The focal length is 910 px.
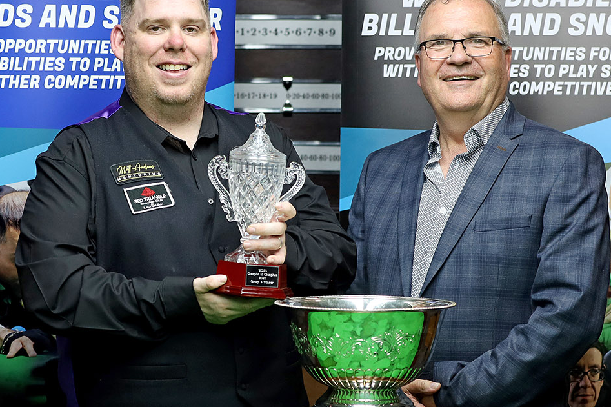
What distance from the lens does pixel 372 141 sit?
3172 mm

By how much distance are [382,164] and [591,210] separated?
2.37 feet

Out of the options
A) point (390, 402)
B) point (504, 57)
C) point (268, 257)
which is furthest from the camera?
point (504, 57)

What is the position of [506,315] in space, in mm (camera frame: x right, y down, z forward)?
(571, 316, 2572)

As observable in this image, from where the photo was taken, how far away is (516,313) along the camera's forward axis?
258cm

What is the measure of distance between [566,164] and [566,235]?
234 millimetres

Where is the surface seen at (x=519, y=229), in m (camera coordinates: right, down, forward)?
(0.61, 0.07, 2.57)

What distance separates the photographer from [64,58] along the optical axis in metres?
3.20

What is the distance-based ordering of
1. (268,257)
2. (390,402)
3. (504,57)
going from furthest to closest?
(504,57) > (268,257) > (390,402)

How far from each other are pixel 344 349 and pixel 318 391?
2.38 m

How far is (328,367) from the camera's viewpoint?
1.65 meters

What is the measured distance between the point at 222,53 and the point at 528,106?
109 cm

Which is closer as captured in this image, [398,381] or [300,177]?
[398,381]

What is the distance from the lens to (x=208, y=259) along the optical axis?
2.41 m

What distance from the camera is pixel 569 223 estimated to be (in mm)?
2506

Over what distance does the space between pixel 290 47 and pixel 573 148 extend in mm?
1599

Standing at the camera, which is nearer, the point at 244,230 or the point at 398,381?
the point at 398,381

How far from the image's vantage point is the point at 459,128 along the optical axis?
9.26 feet

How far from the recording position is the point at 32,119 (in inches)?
126

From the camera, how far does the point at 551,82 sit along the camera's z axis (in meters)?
3.20

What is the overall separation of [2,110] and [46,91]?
0.54 feet

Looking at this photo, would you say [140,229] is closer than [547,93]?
Yes

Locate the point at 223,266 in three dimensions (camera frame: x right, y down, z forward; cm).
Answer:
(-19, 15, 217)
